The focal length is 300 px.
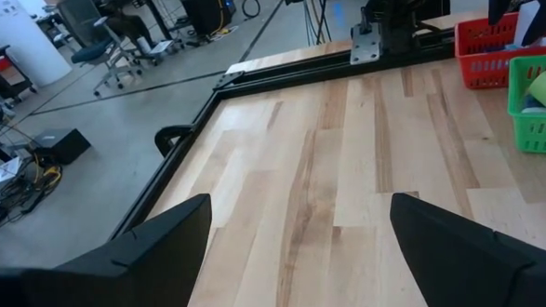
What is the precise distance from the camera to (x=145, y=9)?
4364 millimetres

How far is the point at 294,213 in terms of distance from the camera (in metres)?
0.35

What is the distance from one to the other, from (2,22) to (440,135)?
6460 millimetres

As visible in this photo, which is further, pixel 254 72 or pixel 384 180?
pixel 254 72

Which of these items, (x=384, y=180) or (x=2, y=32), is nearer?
(x=384, y=180)

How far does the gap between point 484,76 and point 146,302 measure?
46.1 cm

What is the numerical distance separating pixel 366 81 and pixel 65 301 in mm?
525

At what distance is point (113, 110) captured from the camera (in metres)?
3.40

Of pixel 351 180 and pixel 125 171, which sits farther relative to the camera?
pixel 125 171

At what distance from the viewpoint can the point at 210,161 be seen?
1.602ft

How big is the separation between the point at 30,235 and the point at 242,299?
2.49 m

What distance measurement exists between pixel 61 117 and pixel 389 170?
451.5 cm

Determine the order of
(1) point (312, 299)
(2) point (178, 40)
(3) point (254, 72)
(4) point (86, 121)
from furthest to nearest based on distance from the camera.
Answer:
(2) point (178, 40)
(4) point (86, 121)
(3) point (254, 72)
(1) point (312, 299)

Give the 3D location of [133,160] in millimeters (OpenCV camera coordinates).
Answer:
(-1104, 55, 2384)

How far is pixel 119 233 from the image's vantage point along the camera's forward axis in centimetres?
40.6

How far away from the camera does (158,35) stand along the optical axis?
4.48 meters

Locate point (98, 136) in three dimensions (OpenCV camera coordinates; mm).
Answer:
(-1742, -172, 2994)

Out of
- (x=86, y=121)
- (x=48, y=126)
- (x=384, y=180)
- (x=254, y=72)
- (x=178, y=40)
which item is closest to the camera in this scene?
(x=384, y=180)

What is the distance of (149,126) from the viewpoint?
2.76 metres

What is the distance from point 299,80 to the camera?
576 millimetres

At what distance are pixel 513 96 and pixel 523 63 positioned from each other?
65 millimetres

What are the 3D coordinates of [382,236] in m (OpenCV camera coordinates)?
(0.107, 0.081, 0.292)

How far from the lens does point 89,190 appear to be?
227.8 cm
